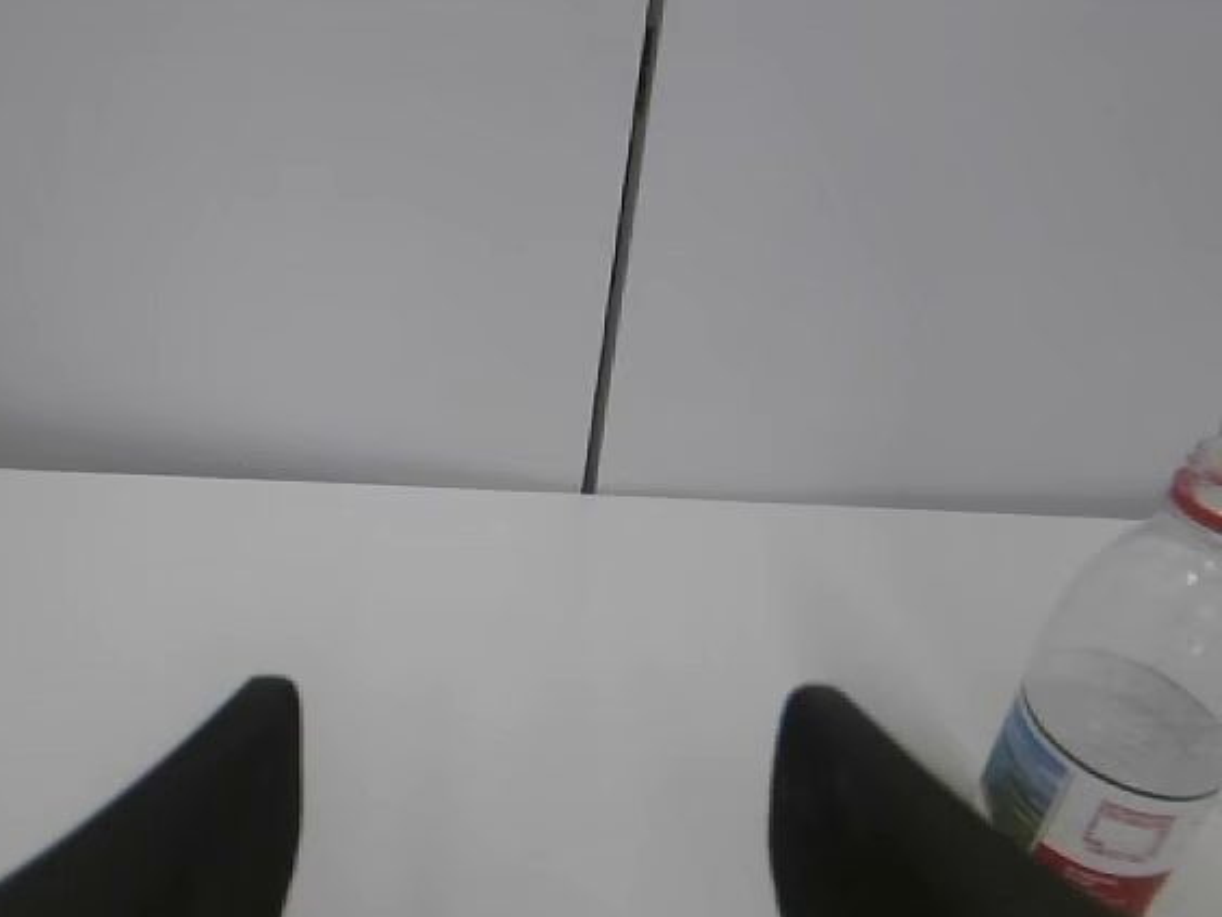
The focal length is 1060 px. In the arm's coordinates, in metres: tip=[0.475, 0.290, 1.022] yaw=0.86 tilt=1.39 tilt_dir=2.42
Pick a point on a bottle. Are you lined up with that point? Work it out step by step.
Bottle: pixel (1119, 722)
Where the gripper would land, going straight down: below the picture
Gap right in the picture ≈ 0.176 m
Gap up in the picture ≈ 0.141 m
Picture right, in the arm's axes = (cos(yaw), sin(yaw)) = (cos(0.86), sin(0.86)) = (0.652, 0.758)
Picture up, in the arm's axes = (-sin(yaw), cos(yaw)) = (-0.758, 0.652)
Move = gap right × picture right + gap up × picture up = 0.176 × (0.652, 0.758) + 0.141 × (-0.758, 0.652) = (0.008, 0.225) m
Target = tip + move = (0.475, 0.290) + (0.008, 0.225) = (0.483, 0.515) m
Length of the move = √(0.008² + 0.225²) = 0.225 m
Lined up (within 0.02 m)? 0.225 ≥ 0.02, so no
